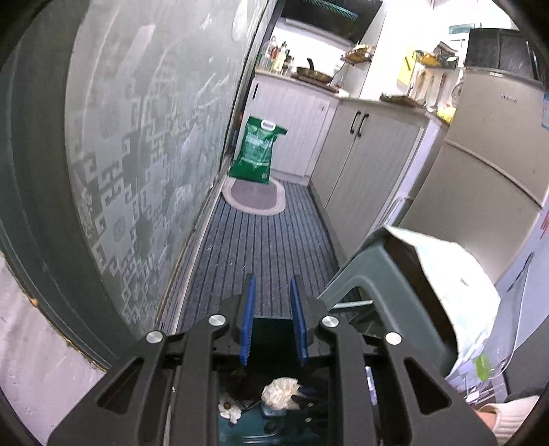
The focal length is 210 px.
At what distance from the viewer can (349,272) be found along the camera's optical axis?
0.349 meters

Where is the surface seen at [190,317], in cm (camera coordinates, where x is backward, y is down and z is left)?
(-54.0, 26.1, 23.8)

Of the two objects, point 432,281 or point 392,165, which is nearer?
point 432,281

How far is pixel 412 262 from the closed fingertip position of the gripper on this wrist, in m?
0.218

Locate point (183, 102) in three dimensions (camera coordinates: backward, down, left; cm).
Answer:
(-27.4, -20.2, 14.4)

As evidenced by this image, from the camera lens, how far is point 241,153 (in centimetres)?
129.1

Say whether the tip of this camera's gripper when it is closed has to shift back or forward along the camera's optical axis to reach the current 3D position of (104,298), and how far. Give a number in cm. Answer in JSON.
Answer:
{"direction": "forward", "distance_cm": 2.4}

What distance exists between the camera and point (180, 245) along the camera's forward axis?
0.527 meters

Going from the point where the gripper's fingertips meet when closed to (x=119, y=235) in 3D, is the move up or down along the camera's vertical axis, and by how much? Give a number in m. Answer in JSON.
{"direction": "up", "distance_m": 0.025}

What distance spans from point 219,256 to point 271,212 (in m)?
0.442

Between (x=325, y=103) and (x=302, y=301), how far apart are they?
1438mm

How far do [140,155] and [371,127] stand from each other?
929 mm

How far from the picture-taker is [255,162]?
51.21 inches

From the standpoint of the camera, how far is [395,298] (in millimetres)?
246

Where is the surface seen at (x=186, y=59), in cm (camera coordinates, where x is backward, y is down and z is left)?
(-21.2, -24.1, 12.4)

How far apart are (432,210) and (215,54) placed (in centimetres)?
71.0

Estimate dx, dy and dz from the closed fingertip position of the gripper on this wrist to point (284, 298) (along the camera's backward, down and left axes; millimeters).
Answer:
(-570, 212, -41)

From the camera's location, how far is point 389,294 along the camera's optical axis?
25.9 cm

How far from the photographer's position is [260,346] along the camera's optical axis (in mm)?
354

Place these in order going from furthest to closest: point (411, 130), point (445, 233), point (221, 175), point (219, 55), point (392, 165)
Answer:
point (221, 175) > point (392, 165) > point (411, 130) > point (445, 233) > point (219, 55)

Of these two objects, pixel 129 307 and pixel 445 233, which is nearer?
pixel 129 307

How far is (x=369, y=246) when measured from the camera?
1.071 feet

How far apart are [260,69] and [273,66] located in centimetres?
10.5

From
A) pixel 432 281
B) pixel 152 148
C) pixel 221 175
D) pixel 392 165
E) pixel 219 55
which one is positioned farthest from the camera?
pixel 221 175

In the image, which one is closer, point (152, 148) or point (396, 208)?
point (152, 148)

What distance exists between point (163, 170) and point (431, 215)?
2.278 ft

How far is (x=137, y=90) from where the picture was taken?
14.2 cm
